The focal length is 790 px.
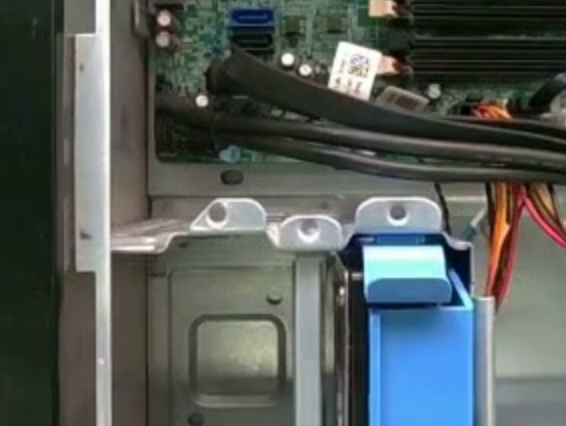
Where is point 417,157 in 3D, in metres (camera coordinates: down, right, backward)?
(-0.016, 0.039, -0.227)

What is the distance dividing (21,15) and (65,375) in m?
0.065

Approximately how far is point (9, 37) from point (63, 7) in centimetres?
1.1

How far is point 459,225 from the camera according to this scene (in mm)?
250

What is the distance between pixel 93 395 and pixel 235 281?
16.3cm

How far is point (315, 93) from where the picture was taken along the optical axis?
23.1 centimetres

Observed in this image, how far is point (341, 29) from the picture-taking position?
0.294 m

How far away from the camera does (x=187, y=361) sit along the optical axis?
31.5 centimetres

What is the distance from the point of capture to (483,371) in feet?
0.546

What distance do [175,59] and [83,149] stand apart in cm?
15.3

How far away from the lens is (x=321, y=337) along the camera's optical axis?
166mm

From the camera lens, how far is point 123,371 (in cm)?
27.1

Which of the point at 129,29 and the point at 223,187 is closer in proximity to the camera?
the point at 129,29

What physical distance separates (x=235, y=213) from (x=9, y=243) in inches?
1.65

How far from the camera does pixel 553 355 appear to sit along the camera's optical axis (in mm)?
315

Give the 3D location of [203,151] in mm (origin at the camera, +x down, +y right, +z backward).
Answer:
(-23, -29, -295)

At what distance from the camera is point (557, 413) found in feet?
1.034

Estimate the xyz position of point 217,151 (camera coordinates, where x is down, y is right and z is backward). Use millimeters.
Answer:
(-23, -24, -293)

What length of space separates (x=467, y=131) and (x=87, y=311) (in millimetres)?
126
